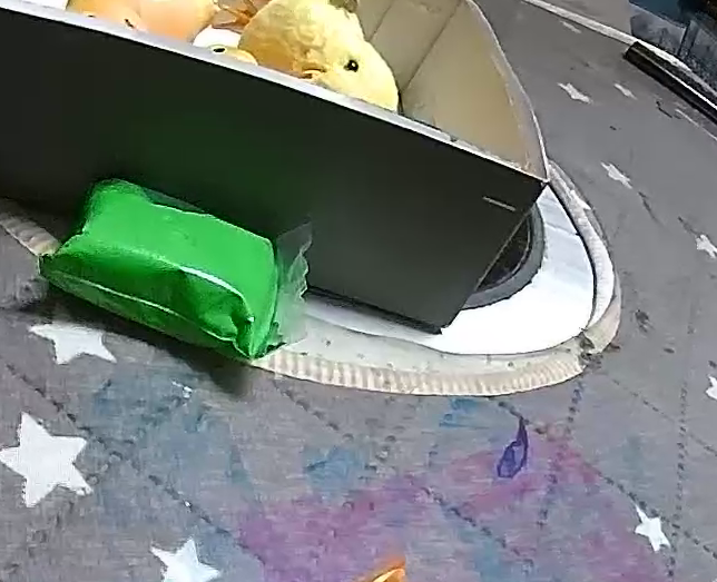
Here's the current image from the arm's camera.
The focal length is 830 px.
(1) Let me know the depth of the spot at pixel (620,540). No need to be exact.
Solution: ~25 cm.
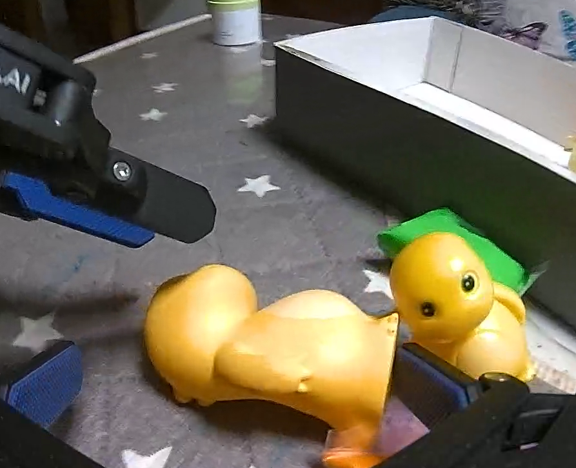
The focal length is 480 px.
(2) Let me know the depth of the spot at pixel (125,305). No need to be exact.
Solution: ~21 cm.
